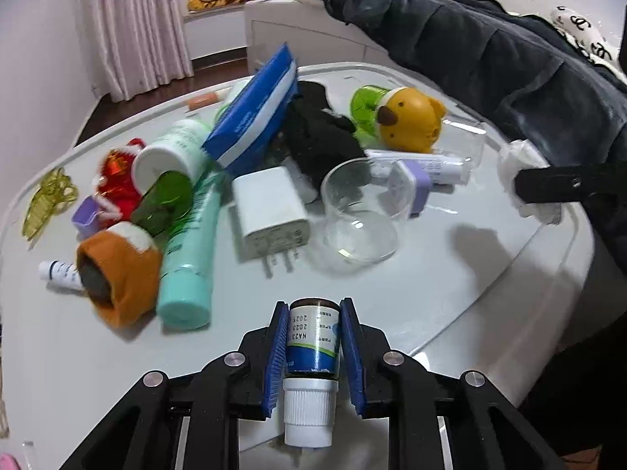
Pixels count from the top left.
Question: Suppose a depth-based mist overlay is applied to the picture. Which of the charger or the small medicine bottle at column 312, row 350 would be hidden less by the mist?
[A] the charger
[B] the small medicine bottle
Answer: B

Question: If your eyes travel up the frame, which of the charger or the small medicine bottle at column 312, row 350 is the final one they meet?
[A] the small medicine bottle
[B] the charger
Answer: B

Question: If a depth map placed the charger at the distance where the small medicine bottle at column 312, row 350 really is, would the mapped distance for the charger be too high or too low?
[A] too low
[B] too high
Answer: A

